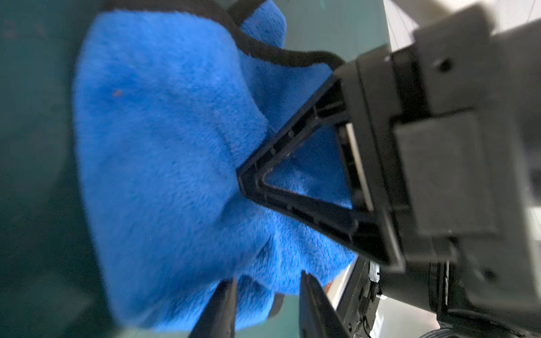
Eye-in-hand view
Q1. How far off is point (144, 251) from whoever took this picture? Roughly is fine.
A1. approximately 90 millimetres

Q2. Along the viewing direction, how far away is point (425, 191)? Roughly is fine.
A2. approximately 62 millimetres

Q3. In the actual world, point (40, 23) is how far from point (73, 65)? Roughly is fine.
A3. approximately 14 millimetres

